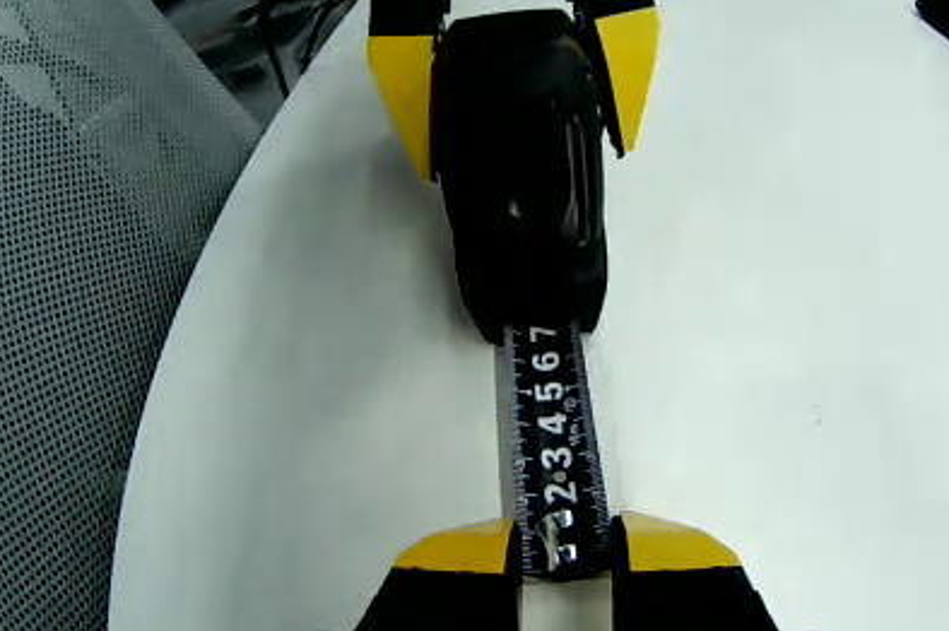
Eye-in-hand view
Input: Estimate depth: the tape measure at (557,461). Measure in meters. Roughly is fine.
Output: 0.13
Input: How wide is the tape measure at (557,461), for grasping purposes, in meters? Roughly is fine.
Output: 0.02
